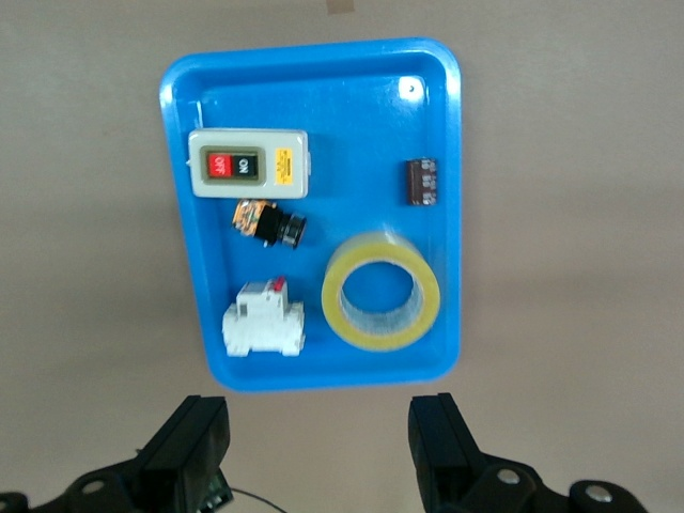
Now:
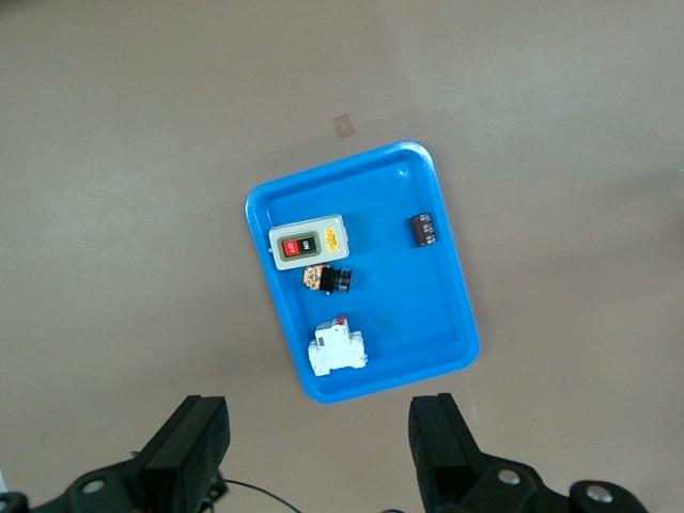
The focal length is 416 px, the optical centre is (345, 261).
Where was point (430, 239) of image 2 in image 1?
[428, 199]
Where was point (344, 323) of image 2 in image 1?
[282, 290]
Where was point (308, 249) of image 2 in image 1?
[245, 173]
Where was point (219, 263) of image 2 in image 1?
[113, 166]
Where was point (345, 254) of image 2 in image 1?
[301, 194]
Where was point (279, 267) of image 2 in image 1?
[197, 192]
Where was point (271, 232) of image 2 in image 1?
[194, 135]
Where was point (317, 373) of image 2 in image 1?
[231, 351]
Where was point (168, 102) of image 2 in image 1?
out of view
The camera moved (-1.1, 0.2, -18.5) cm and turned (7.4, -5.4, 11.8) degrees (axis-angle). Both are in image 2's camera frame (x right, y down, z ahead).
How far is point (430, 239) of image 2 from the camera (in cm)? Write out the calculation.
Match in image 1: (428, 199)
Lens distortion: small
Without the rotation = (428, 199) rotated by (-7.4, 5.4, -11.8) degrees = (459, 232)
Shift in x = 459 - 430 = 29 px
Pixels from centre = 459 - 345 = 114 px
Depth = (focal length * move right - pixels from centre * move ahead) / shift = (416 * (-1.1) - 114 * (-18.5)) / 29 = (-457.6 - (-2109)) / 29 = 1651.4 / 29 = 56.9 cm
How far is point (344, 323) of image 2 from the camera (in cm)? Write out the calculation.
Match in image 1: (282, 290)
Lens distortion: small
Without the rotation = (282, 290) rotated by (-7.4, 5.4, -11.8) degrees = (333, 352)
Shift in y = 352 - 323 = 29 px
Pixels from centre = 352 - 261 = 91 px
Depth = (focal length * move down - pixels from centre * move ahead) / shift = (416 * 0.2 - 91 * (-18.5)) / 29 = (83.2 - (-1683.5)) / 29 = 1766.7 / 29 = 60.9 cm
